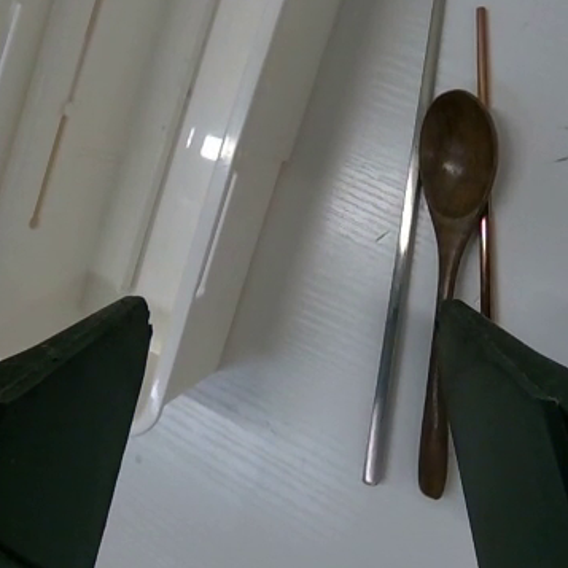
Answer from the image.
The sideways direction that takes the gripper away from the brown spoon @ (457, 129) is left.
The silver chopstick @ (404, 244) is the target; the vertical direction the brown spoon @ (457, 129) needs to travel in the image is down.
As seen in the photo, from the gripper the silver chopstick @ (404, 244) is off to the right.
